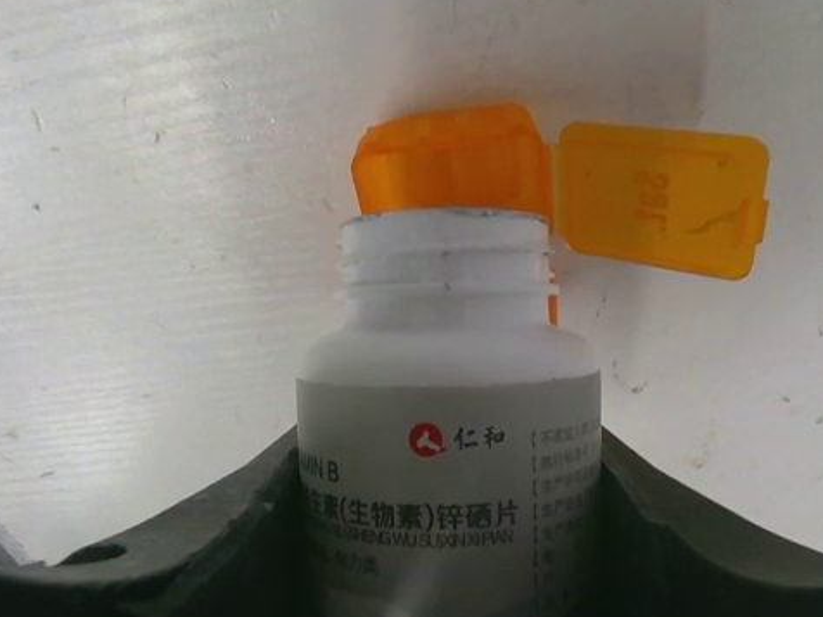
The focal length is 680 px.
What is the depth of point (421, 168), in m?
0.13
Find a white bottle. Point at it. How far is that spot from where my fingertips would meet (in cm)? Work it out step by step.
Where the fingertips would meet: at (454, 423), depth ≈ 14.9 cm
White bottle: at (448, 408), depth ≈ 9.2 cm
Forward = object depth - fingertip depth = 9.2 - 14.9 = -5.7 cm
Right of the fingertips ≈ 0.0 cm
Down from the fingertips ≈ -0.9 cm
Distance = √(forward² + right² + down²) = √((-5.7)² + 0.0² + (-0.9)²) = 5.8 cm
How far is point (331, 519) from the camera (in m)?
0.10
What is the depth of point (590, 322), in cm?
18.4
